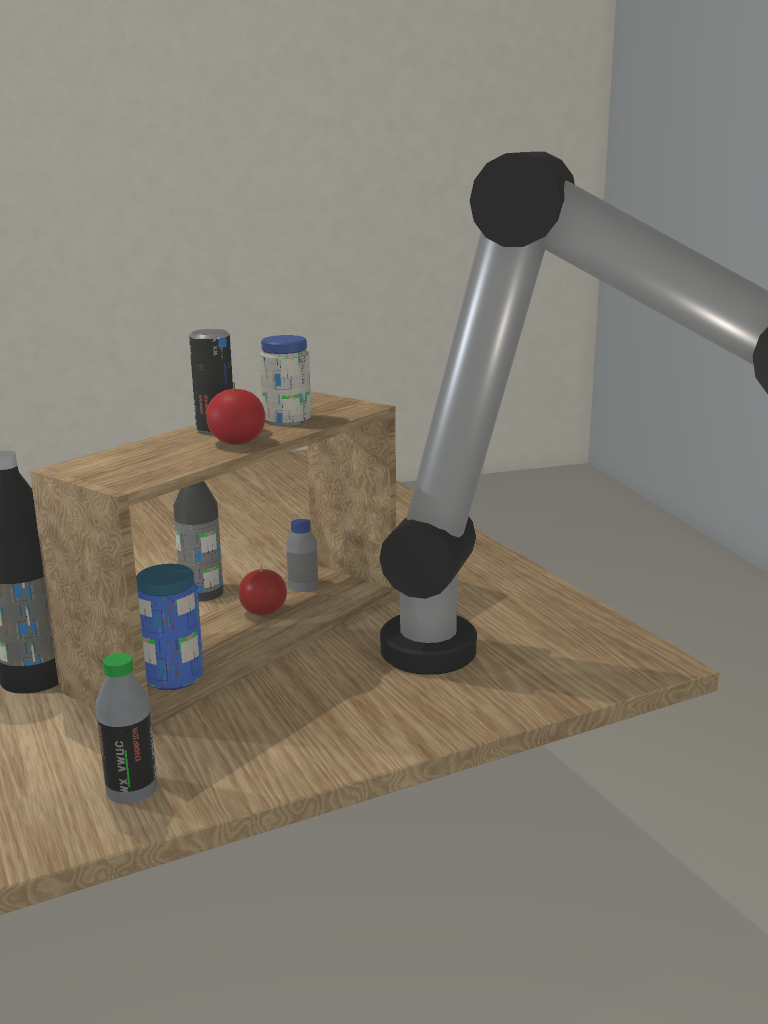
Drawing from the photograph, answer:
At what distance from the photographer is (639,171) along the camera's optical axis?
447.1 centimetres

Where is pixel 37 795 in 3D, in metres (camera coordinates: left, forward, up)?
(0.379, 1.124, -0.310)

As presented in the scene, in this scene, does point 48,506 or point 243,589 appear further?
point 243,589

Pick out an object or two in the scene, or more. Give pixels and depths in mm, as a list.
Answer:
- bottle [199,538]: 1557 mm
- can [209,370]: 1343 mm

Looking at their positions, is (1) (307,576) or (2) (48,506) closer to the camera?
(2) (48,506)

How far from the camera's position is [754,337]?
1135mm

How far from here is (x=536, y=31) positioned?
14.614ft

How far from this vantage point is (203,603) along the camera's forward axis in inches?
62.44

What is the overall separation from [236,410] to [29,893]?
0.60 m

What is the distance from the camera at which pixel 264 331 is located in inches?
179.07

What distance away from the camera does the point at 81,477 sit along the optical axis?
1207 millimetres

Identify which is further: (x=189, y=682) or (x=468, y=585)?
(x=468, y=585)

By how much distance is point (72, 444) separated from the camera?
4.47 m

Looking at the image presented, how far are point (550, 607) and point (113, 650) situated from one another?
0.67 meters

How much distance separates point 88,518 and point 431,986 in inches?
51.85

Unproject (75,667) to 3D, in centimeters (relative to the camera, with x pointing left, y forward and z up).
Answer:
(38.9, 129.3, -19.6)

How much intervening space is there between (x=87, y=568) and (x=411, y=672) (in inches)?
17.44

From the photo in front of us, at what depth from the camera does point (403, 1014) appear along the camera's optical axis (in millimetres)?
1952
